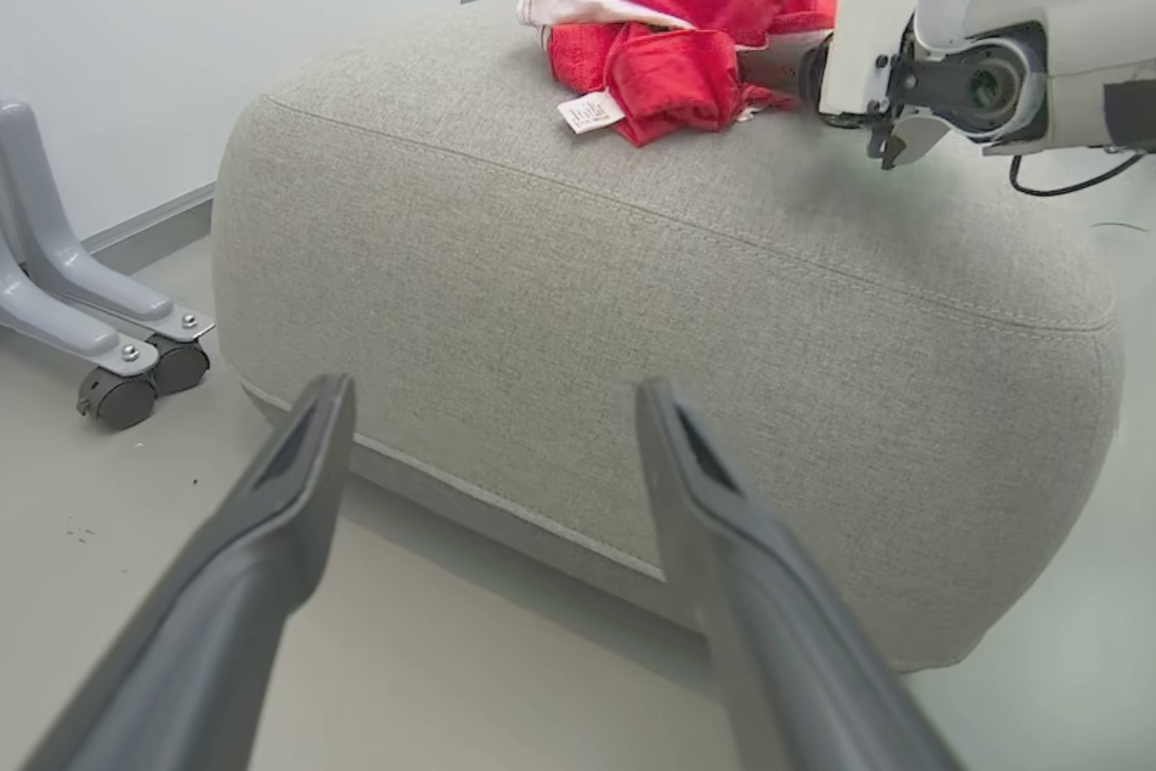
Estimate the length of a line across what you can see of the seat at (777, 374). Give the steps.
Physical size: about 52.3 cm
Edge pixels: (221, 174), (1093, 488)
Size in pixels = sqrt((1093 - 221)^2 + (488 - 174)^2) = 927 px
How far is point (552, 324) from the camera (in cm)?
37.8
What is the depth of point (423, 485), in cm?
50.1
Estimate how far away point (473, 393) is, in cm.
42.2
